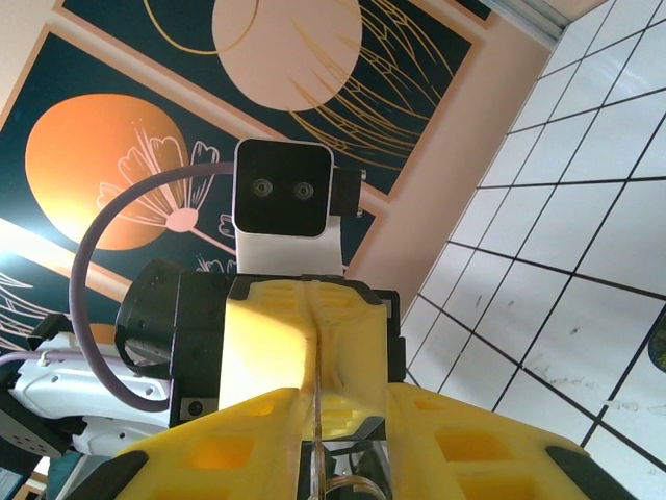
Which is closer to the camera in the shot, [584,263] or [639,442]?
[639,442]

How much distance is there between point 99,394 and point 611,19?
0.739 metres

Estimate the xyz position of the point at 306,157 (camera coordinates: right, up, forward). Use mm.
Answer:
(-11, 41, 177)

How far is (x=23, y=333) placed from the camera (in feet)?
2.285

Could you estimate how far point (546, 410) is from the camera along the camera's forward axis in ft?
1.107

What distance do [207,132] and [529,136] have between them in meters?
0.508

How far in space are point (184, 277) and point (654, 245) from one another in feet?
1.144

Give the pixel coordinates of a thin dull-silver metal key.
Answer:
(317, 450)

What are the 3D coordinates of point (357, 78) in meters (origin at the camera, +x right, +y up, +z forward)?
(0.043, 0.305, 0.711)

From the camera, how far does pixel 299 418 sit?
0.291 feet

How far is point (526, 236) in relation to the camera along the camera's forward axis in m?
0.485

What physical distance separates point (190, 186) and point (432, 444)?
27.43 inches

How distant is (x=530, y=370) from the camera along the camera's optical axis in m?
0.376

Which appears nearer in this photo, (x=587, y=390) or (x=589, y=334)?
(x=587, y=390)

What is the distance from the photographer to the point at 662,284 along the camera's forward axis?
0.298 m

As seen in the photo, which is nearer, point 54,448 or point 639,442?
point 639,442

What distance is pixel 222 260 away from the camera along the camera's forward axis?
0.712 metres

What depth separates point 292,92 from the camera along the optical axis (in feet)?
2.300
